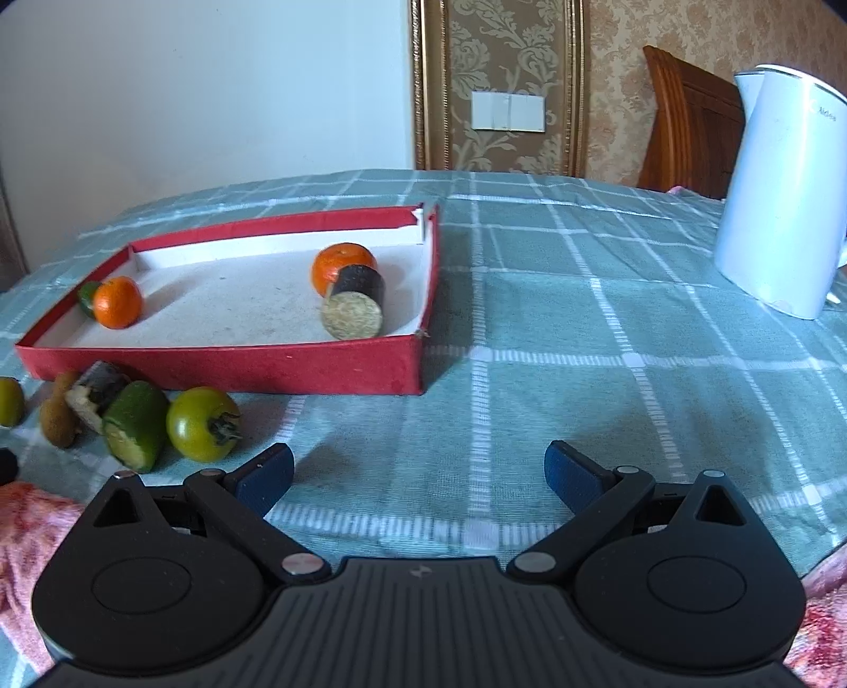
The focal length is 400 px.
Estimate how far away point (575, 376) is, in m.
0.20
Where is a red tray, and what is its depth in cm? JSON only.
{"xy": [231, 318], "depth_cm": 25.3}
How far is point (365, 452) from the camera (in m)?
0.16
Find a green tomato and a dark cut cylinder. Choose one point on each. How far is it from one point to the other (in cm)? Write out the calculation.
Green tomato: pixel (204, 419), depth ≈ 14.5 cm
Dark cut cylinder: pixel (351, 314), depth ≈ 21.1 cm
Difference across the image ≈ 7.1 cm
Depth difference = 21.1 − 14.5 = 6.6 cm
Straight-line distance = √(difference across the image² + depth difference²) = √(7.1² + 6.6²) = 9.7 cm
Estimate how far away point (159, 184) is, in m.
0.77
